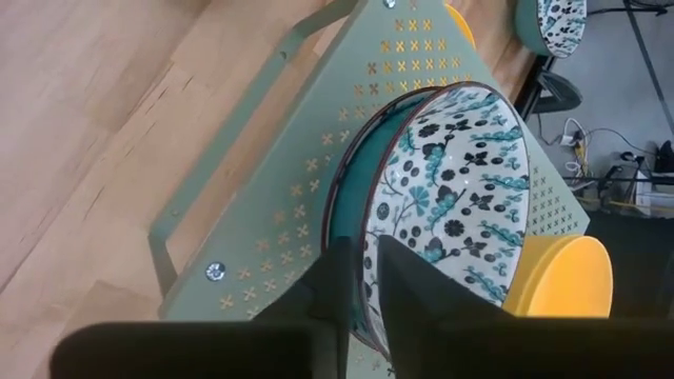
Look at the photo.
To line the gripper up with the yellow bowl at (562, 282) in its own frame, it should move 0.141 meters to the right and 0.080 meters down.
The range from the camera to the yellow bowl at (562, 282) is 0.225 meters.
